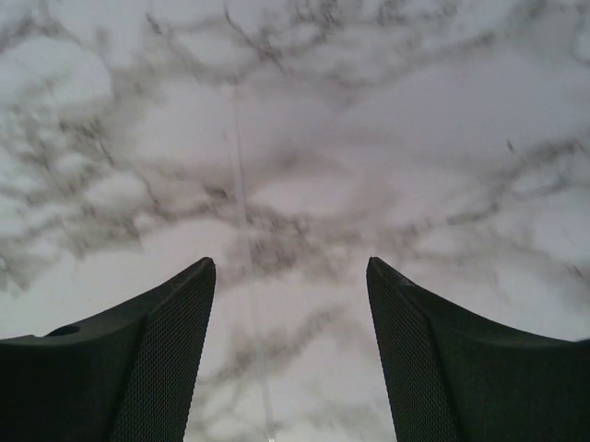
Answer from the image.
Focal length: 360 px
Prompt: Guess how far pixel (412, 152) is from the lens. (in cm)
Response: 21.9 cm or so.

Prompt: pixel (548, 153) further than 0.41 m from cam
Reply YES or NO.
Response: NO

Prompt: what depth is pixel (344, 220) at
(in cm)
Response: Pixel (344, 220) sits about 22.3 cm away.

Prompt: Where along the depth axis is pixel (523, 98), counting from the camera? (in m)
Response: I'd say 0.213 m.

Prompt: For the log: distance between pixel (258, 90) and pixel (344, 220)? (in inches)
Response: Around 3.9 in.

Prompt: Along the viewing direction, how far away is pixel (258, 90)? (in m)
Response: It's roughly 0.228 m from the lens.

